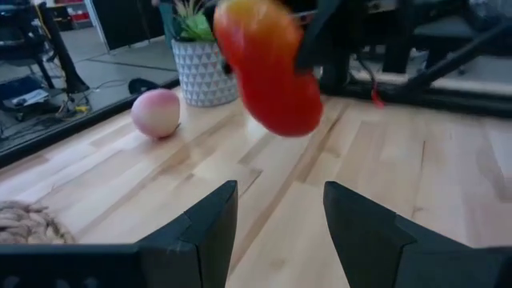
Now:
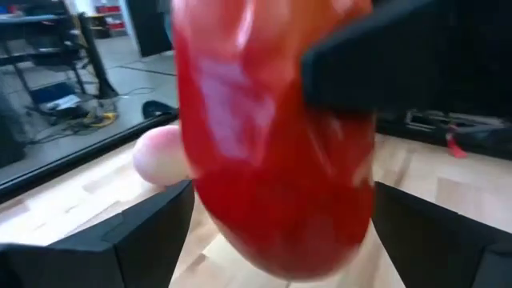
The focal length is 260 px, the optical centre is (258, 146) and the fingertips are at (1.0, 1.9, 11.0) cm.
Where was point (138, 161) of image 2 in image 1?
[138, 116]
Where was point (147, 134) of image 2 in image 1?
[143, 96]
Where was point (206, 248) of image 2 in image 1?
[193, 170]
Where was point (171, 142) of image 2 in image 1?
[166, 99]
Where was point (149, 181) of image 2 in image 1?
[146, 133]
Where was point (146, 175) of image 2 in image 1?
[145, 128]
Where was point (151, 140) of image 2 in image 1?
[149, 98]
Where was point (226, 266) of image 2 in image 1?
[208, 178]
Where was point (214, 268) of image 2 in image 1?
[200, 180]
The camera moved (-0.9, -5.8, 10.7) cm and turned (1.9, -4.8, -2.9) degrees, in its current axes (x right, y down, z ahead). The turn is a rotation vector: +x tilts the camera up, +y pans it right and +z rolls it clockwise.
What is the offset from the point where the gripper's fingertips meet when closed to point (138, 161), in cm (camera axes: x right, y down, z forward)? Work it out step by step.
Match in image 1: (138, 116)
Lens distortion: small
Corrected for the turn = (138, 116) rotated by (-1.9, 4.8, 2.9) degrees = (165, 120)
Shift in y = 120 - 161 = -41 px
Pixels from centre = 120 - 146 = -26 px
Depth = (focal length * move down - pixels from centre * move ahead) / shift = (260 * (-5.8) - (-26) * 10.7) / (-41) = (-1508 - (-278.2)) / (-41) = -1229.8 / (-41) = 30.0 cm
Right of the camera = (x - centre x) * depth / focal length = (138 - 258) * 30.0 / 260 = -13.8 cm
Down from the camera = (y - centre y) * depth / focal length = (161 - 146) * 30.0 / 260 = 1.7 cm
Offset = (right, down, depth) - fingertips = (-13.8, 1.7, 30.0) - (1.0, 1.9, 11.0) = (-14.8, -0.2, 19.0) cm
Between the fingers? no
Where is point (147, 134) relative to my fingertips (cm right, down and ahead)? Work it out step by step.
Match in image 1: (143, 96)
Lens distortion: small
Corrected for the turn = (143, 96) rotated by (-1.9, 4.8, 2.9) degrees = (171, 101)
Shift in y = 101 - 134 = -33 px
Pixels from centre = 101 - 146 = -45 px
Depth = (focal length * move down - pixels from centre * move ahead) / shift = (260 * (-5.8) - (-45) * 10.7) / (-33) = (-1508 - (-481.5)) / (-33) = -1026.5 / (-33) = 31.1 cm
Right of the camera = (x - centre x) * depth / focal length = (147 - 258) * 31.1 / 260 = -13.3 cm
Down from the camera = (y - centre y) * depth / focal length = (134 - 146) * 31.1 / 260 = -1.4 cm
Offset = (right, down, depth) - fingertips = (-13.3, -1.4, 31.1) - (1.0, 1.9, 11.0) = (-14.3, -3.3, 20.1) cm
Between the fingers? no
